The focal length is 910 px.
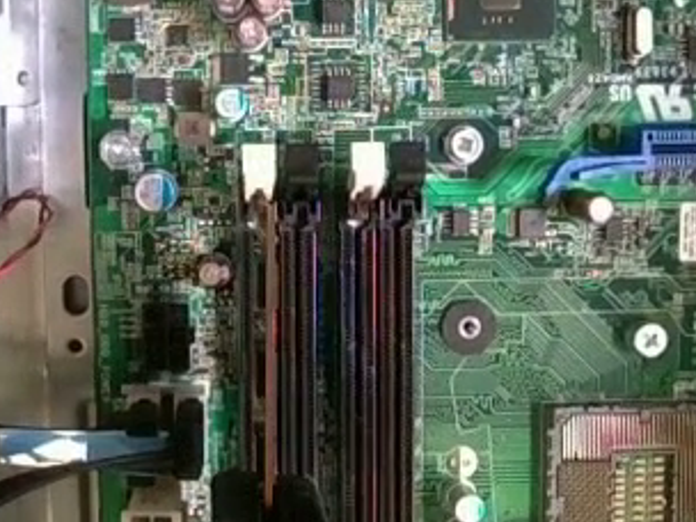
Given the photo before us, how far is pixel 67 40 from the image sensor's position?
18.9cm

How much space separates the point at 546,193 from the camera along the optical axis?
0.656 feet

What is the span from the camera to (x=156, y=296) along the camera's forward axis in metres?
0.19

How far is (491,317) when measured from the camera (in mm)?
200

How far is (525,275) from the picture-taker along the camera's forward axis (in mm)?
201

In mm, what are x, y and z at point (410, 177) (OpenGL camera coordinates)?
(11, 16, -176)

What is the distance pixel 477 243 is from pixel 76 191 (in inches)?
3.43

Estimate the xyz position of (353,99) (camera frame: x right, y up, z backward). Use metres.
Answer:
(0.001, 0.034, -0.191)

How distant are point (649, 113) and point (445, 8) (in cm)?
4.9

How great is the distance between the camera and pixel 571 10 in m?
0.20

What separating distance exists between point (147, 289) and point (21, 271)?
0.102 feet

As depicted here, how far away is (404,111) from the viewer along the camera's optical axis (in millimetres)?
193

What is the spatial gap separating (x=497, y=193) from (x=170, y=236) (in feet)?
0.23

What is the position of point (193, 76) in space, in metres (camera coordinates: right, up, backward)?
(-0.032, 0.038, -0.185)

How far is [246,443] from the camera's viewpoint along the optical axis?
19.0 cm

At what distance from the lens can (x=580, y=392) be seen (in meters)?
0.21

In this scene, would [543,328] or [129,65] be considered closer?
[129,65]

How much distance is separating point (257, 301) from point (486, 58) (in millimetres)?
70

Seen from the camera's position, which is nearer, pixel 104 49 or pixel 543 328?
pixel 104 49

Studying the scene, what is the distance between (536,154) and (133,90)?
0.09 metres
